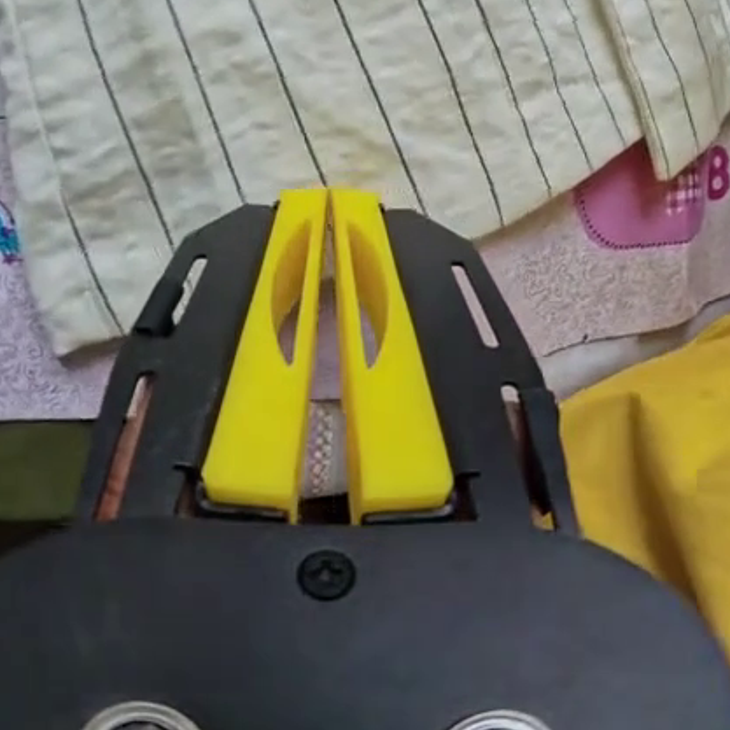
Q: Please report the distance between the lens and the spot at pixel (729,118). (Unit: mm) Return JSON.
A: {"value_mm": 222}
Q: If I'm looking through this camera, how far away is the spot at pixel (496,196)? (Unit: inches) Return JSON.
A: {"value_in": 6.3}
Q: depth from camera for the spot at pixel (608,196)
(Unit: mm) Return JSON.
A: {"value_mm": 195}
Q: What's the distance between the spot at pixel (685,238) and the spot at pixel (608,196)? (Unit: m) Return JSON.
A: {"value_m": 0.059}
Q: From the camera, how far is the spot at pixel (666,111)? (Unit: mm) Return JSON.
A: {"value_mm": 175}
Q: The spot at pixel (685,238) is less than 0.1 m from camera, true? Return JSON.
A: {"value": false}
